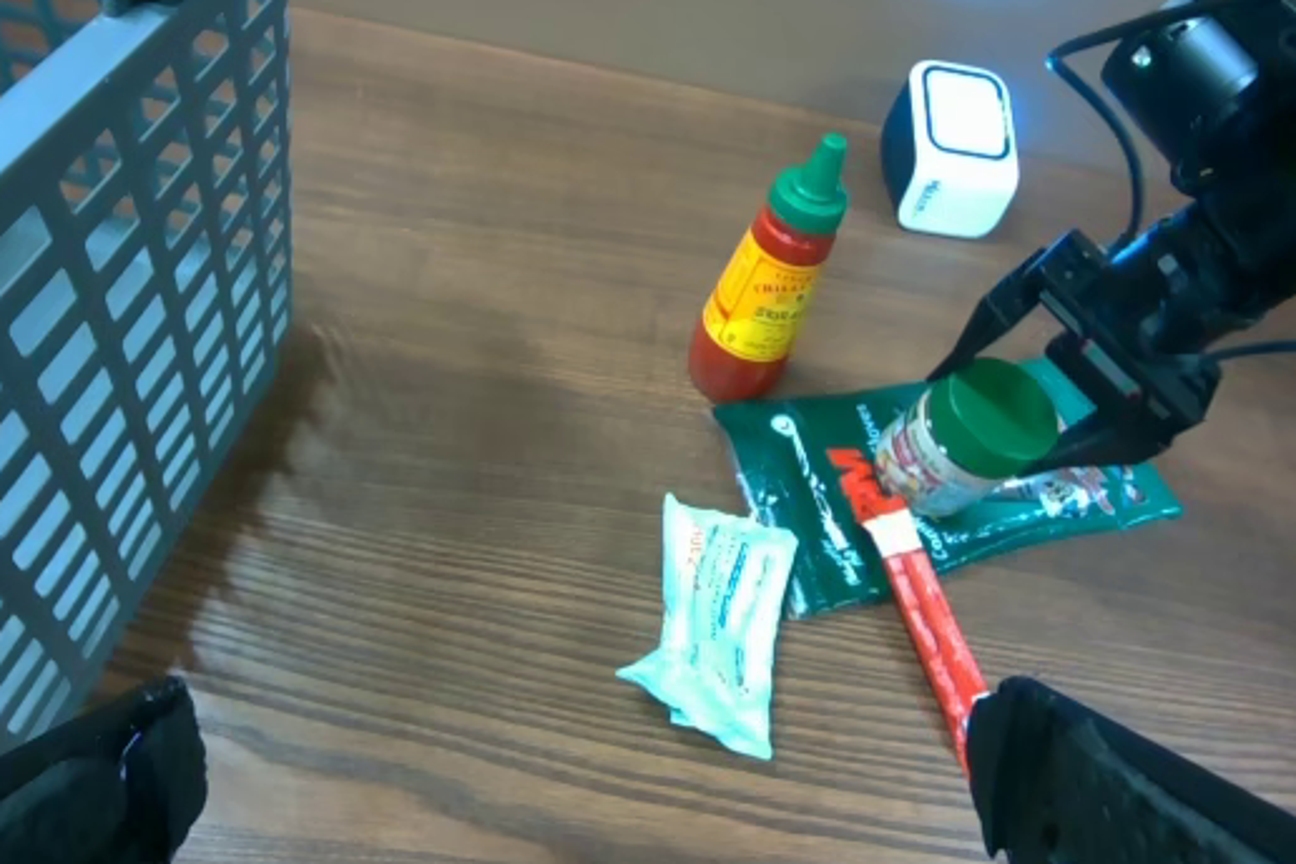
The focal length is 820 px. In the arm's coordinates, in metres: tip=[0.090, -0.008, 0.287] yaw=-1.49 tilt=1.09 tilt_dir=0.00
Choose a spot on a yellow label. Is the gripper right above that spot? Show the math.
Yellow label: pixel (754, 312)
Spot straight below the gripper: below the picture
Gap right in the picture ≈ 0.127 m
Gap up in the picture ≈ 0.303 m
Picture right, in the arm's axes = (cos(yaw), sin(yaw)) = (cos(-1.49), sin(-1.49)) = (0.081, -0.997)
Picture up, in the arm's axes = (-sin(yaw), cos(yaw)) = (0.997, 0.081)
Move = gap right × picture right + gap up × picture up = 0.127 × (0.081, -0.997) + 0.303 × (0.997, 0.081) = (0.312, -0.102) m
New position = tip + move = (0.090, -0.008) + (0.312, -0.102) = (0.402, -0.110) m
Length of the move = √(0.312² + (-0.102)²) = 0.328 m
Lined up (within 0.02 m)? 0.328 ≥ 0.02, so no
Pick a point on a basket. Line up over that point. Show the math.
Basket: pixel (38, 119)
Spot straight below the gripper: below the picture
Gap right in the picture ≈ -0.126 m
Gap up in the picture ≈ 0.139 m
Picture right, in the arm's axes = (cos(yaw), sin(yaw)) = (cos(-1.49), sin(-1.49)) = (0.081, -0.997)
Picture up, in the arm's axes = (-sin(yaw), cos(yaw)) = (0.997, 0.081)
Move = gap right × picture right + gap up × picture up = -0.126 × (0.081, -0.997) + 0.139 × (0.997, 0.081) = (0.128, 0.137) m
New position = tip + move = (0.090, -0.008) + (0.128, 0.137) = (0.218, 0.129) m
Length of the move = √(0.128² + 0.137²) = 0.187 m
Already lined up (within 0.02 m)? 0.187 ≥ 0.02, so no
